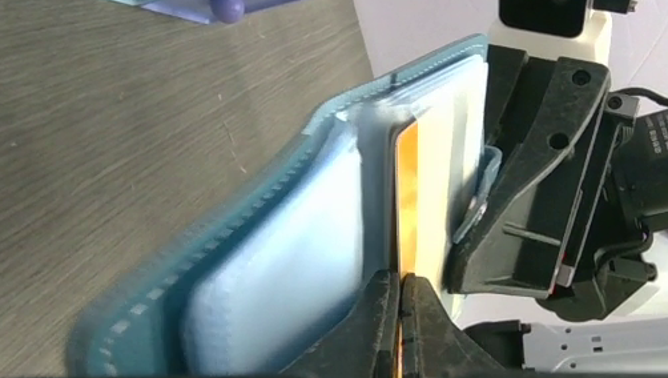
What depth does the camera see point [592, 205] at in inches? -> approx. 9.6 inches
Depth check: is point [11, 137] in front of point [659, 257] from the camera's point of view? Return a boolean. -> true
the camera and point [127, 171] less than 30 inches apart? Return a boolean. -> true
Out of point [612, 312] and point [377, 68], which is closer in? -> point [612, 312]
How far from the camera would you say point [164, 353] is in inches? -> approx. 3.1 inches
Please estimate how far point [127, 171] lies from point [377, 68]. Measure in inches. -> approx. 19.9 inches
